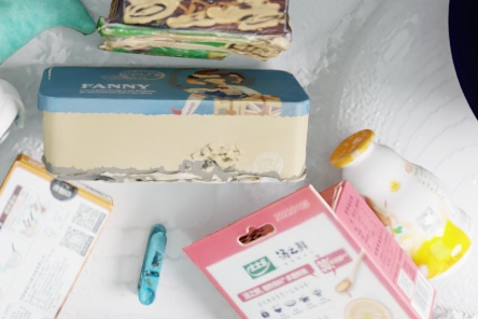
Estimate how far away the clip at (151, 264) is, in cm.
68.6
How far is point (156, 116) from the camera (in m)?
0.605
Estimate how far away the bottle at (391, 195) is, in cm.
66.7
